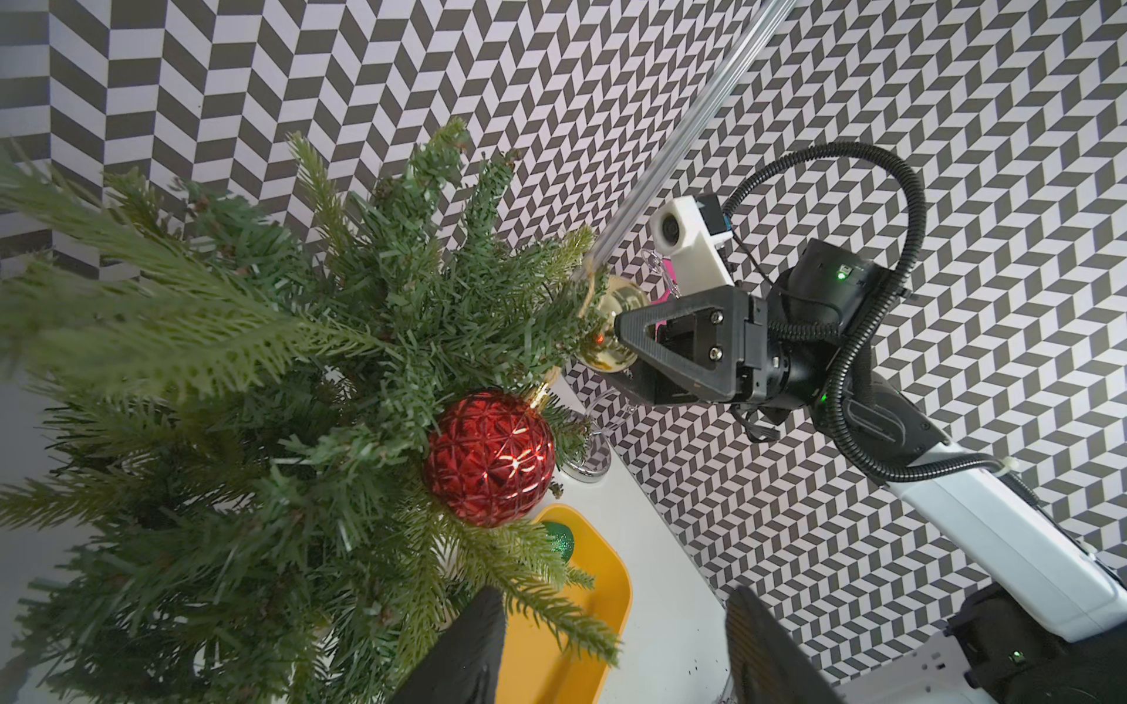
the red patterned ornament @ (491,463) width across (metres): 0.051
